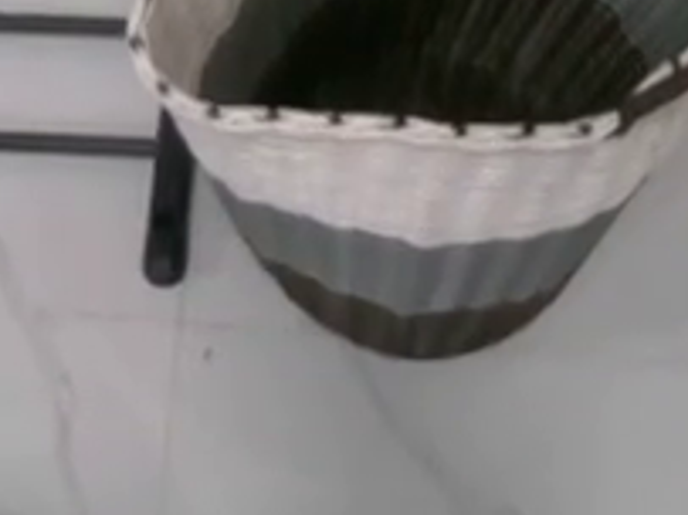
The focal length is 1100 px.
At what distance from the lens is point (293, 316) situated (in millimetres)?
1012

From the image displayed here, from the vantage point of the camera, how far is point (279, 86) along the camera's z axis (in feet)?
3.05

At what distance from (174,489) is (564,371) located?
0.36 m

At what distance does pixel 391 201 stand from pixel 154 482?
0.39 m

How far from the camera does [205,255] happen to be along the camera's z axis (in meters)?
1.02

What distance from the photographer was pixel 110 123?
3.510ft

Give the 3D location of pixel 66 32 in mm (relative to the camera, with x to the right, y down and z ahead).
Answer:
(-287, -232, 1102)

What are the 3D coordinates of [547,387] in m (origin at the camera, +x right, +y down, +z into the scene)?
(0.177, 0.114, 1.015)

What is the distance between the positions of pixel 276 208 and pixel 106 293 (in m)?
0.33

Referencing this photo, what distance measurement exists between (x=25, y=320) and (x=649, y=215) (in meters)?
0.60

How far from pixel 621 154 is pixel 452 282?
0.19 m

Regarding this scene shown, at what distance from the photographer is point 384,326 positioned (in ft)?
3.00

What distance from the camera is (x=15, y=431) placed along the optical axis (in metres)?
0.94

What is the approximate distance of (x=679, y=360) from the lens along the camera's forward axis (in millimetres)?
1039

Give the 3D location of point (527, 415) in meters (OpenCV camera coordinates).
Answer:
(0.157, 0.137, 1.002)

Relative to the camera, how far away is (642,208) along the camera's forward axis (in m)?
1.09

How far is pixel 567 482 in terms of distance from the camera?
98.3cm
